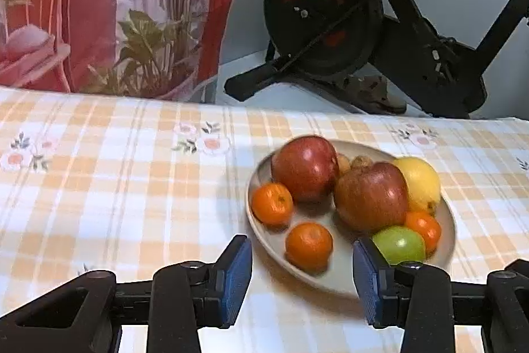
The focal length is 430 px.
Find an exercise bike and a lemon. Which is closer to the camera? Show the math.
Exercise bike: at (326, 22), depth ≈ 141.1 cm
Lemon: at (421, 177), depth ≈ 38.6 cm
Depths: 38.6 < 141.1
Answer: lemon
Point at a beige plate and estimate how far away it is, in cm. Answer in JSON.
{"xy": [335, 280], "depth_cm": 33.4}
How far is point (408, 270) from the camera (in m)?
0.11
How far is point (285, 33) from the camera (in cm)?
154.2
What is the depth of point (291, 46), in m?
1.55
